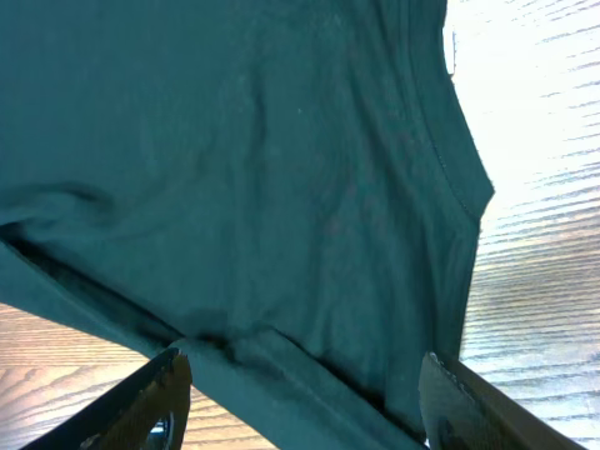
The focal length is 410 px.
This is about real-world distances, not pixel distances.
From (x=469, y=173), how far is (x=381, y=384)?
5.53 inches

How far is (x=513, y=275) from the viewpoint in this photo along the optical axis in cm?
22.0

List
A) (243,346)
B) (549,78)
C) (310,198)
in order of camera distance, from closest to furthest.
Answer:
(549,78), (310,198), (243,346)

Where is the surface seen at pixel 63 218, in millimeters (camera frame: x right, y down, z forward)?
(-216, -6, 370)

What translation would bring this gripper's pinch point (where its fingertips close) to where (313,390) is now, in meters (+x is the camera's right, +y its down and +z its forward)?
(0.008, 0.077, 0.177)

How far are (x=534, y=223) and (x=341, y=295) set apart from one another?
119mm

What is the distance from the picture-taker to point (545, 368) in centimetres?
21.7

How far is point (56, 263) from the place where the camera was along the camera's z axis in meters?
0.379

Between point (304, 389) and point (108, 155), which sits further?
point (108, 155)

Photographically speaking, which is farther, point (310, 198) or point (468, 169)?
point (310, 198)

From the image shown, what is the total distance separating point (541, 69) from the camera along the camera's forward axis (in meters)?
0.206

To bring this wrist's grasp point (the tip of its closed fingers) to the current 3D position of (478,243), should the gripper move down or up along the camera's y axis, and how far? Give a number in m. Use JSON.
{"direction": "up", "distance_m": 0.024}

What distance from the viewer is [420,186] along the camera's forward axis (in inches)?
9.23

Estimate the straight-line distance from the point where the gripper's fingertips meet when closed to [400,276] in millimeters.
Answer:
161

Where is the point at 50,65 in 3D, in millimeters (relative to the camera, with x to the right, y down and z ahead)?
(-225, -144, 364)

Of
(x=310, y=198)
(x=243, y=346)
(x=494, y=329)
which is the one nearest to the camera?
(x=494, y=329)

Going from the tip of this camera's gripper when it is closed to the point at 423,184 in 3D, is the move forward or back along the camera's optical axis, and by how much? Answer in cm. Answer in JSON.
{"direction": "forward", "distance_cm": 13.9}

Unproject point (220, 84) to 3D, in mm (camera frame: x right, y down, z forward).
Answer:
(-56, -100, 286)

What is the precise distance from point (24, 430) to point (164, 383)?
0.481 m

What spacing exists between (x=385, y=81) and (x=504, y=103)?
0.066 meters

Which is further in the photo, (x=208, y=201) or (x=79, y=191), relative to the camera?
(x=79, y=191)

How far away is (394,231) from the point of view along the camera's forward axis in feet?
0.798

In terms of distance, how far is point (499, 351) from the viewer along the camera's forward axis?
0.227 meters

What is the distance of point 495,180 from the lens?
8.64 inches

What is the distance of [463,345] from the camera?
235 mm

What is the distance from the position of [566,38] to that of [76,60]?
0.362 meters

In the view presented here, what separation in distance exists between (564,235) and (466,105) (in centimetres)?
8.6
